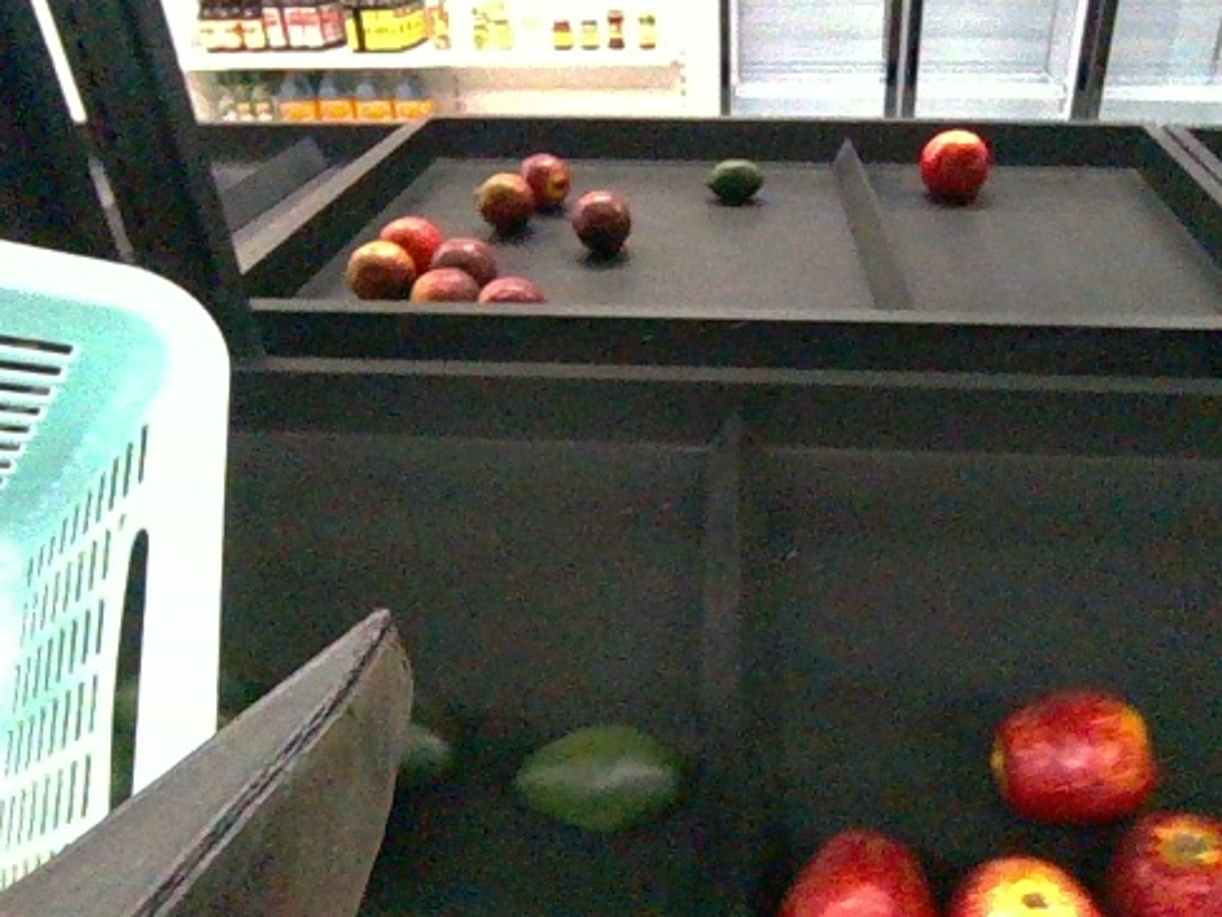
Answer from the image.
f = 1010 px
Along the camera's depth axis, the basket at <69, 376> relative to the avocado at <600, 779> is closer.
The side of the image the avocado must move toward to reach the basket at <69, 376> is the left.
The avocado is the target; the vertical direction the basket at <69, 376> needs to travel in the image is down.
